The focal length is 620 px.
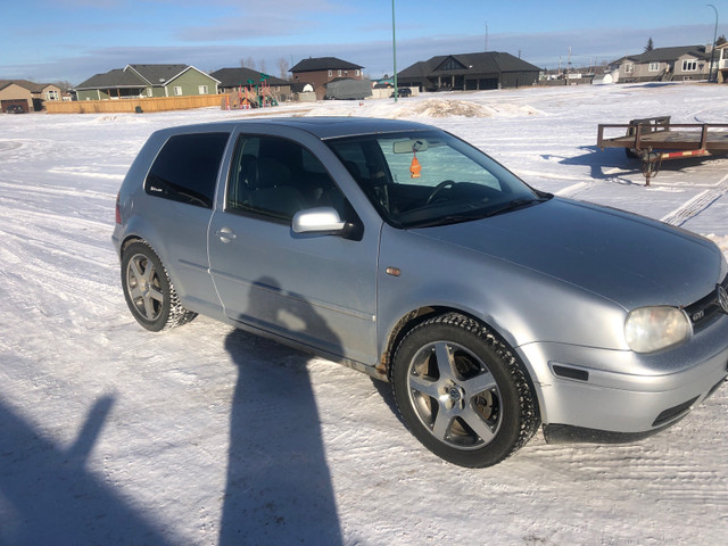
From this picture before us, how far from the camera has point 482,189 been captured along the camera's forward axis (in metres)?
4.11

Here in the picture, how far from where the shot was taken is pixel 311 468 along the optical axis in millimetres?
3242

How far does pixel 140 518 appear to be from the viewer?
290 centimetres

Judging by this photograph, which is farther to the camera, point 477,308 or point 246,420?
point 246,420

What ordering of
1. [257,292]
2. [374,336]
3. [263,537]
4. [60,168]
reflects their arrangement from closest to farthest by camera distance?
[263,537]
[374,336]
[257,292]
[60,168]

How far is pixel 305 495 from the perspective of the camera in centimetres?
302

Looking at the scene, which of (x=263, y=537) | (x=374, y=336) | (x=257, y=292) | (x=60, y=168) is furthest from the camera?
(x=60, y=168)

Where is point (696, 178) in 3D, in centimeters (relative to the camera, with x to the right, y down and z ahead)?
(597, -171, 1114)

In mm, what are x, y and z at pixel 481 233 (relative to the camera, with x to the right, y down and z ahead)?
(626, -209, 3301)

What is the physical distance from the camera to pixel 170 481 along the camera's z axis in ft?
10.4

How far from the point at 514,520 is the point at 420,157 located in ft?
8.19

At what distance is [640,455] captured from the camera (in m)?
3.27

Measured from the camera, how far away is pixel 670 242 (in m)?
3.41

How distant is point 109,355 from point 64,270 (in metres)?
2.76

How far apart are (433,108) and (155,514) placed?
90.6ft

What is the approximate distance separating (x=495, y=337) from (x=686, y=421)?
1.49 m

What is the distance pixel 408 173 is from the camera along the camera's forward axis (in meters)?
4.52

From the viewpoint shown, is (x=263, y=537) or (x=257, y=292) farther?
(x=257, y=292)

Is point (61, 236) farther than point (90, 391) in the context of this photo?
Yes

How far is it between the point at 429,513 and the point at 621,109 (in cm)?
2756

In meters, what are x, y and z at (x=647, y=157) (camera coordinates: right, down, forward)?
(4.90, -1.99, 10.71)

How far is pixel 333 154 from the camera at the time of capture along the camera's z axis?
12.4ft

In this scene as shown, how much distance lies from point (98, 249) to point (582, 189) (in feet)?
24.8
